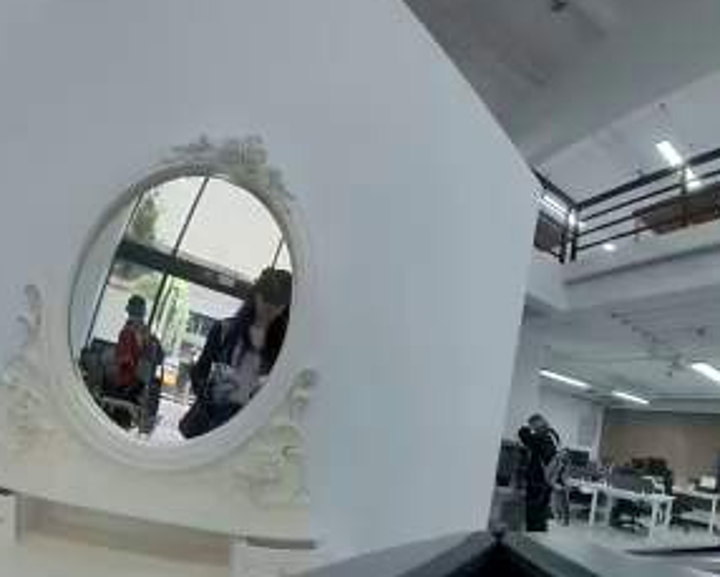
Looking through the camera, point 429,389 is about 3.2 ft away.
Measured from the camera, point 600,210 is 11.1 ft away.
Between point 658,366 and point 698,69, the distance is 12.1 ft.
